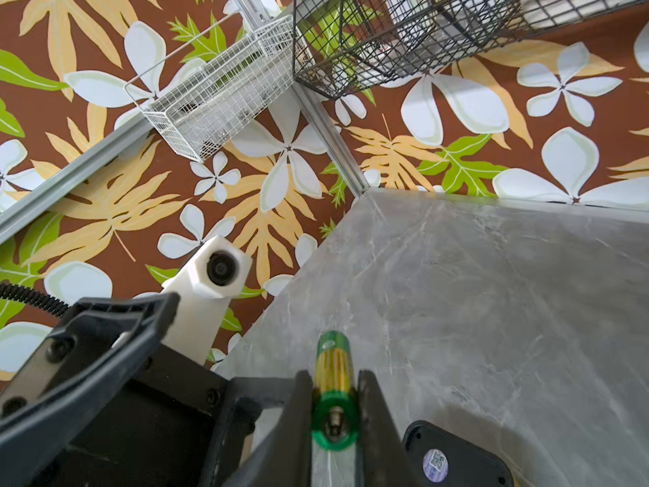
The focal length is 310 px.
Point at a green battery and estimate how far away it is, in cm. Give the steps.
Pixel: (333, 367)
Edges: (314, 390), (355, 390)
Apparent span = 355 − 314 = 41 px
Real span ≈ 1.2 cm
Depth = focal length × real span / apparent span = 310 × 1.2 / 41 = 9.1 cm
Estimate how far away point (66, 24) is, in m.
0.484
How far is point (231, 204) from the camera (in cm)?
66.7
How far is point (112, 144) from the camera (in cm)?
51.5
